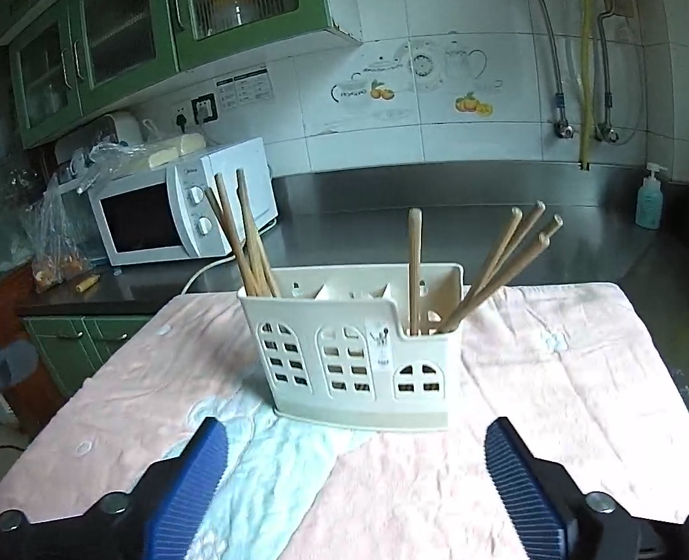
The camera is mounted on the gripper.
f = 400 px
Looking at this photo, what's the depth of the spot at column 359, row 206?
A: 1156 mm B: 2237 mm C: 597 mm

A

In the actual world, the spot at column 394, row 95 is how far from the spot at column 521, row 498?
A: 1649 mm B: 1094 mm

B

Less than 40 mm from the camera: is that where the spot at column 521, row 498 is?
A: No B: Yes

A

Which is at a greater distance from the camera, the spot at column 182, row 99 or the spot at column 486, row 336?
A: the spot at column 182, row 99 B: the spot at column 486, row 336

A

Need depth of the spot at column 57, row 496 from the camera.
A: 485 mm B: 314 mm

B

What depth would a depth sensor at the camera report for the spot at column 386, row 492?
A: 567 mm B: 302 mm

B

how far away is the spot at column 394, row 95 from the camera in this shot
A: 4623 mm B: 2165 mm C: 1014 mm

C

